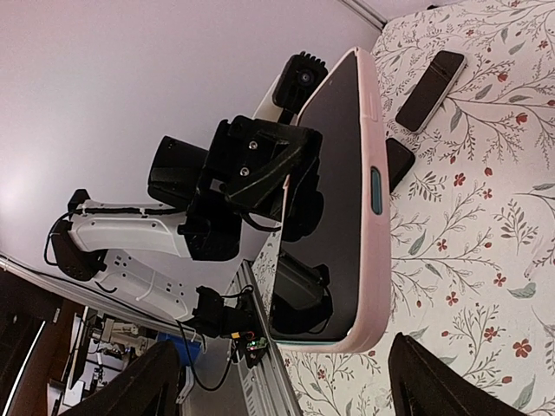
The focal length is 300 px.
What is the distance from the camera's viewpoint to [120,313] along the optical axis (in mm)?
723

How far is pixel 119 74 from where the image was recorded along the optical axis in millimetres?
544

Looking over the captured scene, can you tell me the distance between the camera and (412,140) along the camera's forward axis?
394 millimetres

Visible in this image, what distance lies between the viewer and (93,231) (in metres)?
0.348

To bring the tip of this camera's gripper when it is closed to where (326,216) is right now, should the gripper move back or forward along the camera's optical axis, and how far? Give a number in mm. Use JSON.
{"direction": "forward", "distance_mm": 25}

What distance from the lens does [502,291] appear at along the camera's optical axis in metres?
0.206

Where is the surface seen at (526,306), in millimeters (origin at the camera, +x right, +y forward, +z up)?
(210, 180, -85)

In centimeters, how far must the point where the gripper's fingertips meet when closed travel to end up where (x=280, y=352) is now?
42.9

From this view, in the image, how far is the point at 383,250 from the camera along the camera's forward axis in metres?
0.089

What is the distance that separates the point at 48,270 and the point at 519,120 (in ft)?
3.368

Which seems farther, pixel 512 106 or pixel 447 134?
pixel 447 134

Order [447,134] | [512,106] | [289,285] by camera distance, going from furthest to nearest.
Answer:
[447,134], [512,106], [289,285]

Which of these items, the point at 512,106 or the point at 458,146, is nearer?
the point at 512,106

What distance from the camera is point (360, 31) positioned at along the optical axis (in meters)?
0.647

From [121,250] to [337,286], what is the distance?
0.459 meters

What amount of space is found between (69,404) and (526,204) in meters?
4.052

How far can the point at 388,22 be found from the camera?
58.6 cm

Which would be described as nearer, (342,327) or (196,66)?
(342,327)

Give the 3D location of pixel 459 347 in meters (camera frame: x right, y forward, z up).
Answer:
(0.170, 0.222, -0.132)

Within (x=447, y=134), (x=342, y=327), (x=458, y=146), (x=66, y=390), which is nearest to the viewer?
(x=342, y=327)

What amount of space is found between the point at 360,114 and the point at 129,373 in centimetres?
12.3

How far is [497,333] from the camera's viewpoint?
19.4cm

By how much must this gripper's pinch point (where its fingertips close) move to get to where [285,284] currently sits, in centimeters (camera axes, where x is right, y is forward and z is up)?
(0.2, 4.4, 1.5)

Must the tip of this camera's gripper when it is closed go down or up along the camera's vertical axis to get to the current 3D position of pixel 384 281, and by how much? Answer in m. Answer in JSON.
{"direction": "up", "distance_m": 0.030}

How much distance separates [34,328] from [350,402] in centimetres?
539.0

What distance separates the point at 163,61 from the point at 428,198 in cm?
58.3

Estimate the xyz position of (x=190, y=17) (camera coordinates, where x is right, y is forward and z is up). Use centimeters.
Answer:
(-19.5, 54.2, 41.7)
